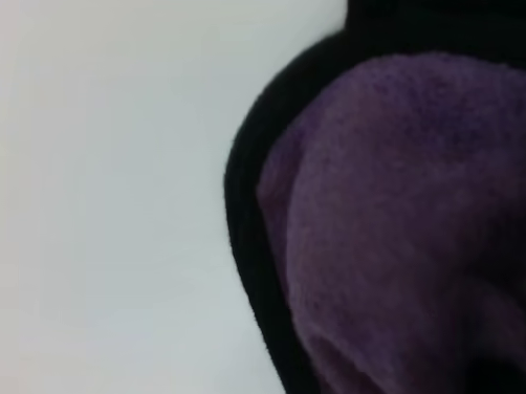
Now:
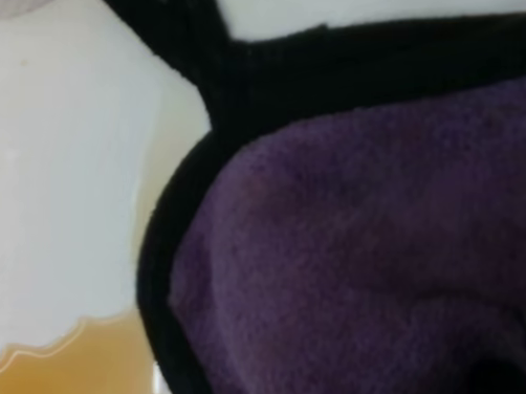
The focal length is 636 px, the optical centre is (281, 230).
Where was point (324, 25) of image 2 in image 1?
out of view
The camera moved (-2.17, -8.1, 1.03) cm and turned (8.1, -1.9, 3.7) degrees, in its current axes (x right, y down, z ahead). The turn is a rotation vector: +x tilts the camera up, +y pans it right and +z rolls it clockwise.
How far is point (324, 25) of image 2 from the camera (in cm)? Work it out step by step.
Match in image 1: out of view, so can't triangulate
Estimated depth: about 12.6 cm
